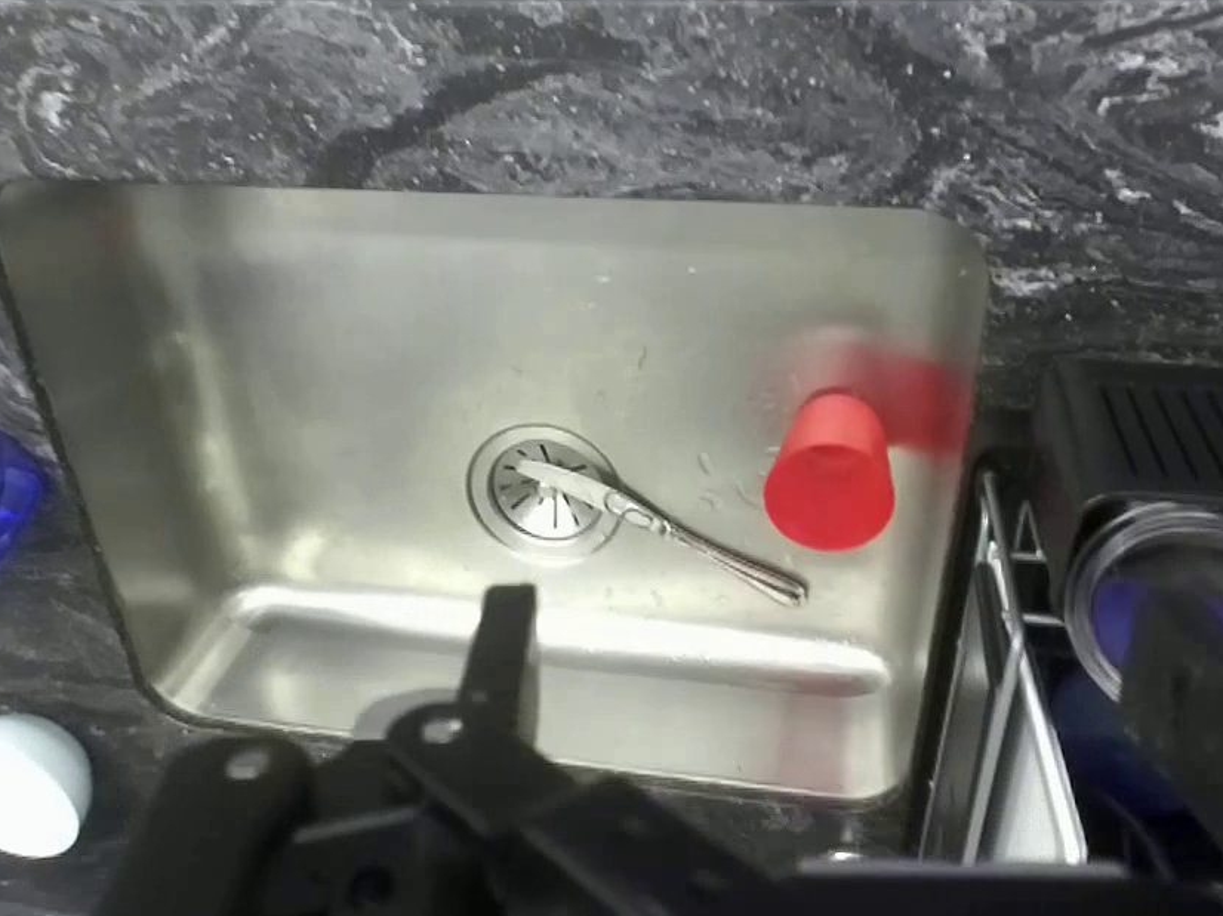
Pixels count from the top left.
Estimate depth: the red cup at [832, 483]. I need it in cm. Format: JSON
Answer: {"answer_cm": 63.1}
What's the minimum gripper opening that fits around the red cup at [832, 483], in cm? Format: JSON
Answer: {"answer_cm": 6.8}
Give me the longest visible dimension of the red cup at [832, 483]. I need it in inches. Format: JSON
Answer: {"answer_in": 3.9}
